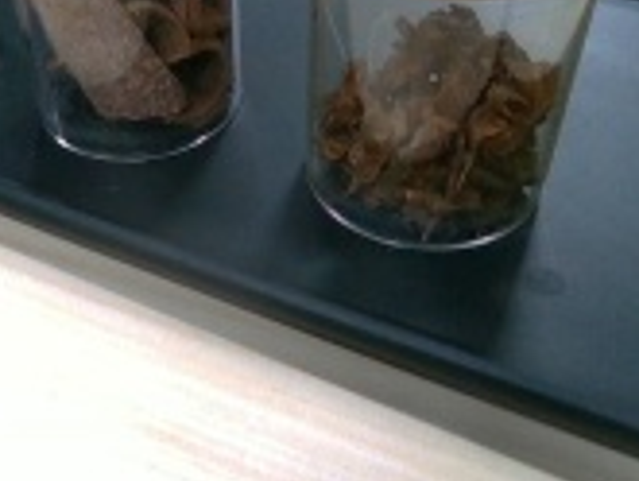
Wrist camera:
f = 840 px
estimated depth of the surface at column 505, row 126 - 201 millimetres
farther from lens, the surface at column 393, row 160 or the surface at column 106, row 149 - the surface at column 106, row 149
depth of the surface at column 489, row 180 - 212 millimetres
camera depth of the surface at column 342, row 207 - 226 millimetres
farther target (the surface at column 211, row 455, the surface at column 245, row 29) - the surface at column 245, row 29
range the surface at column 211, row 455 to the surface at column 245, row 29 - 165 millimetres
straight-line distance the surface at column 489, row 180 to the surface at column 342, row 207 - 38 millimetres
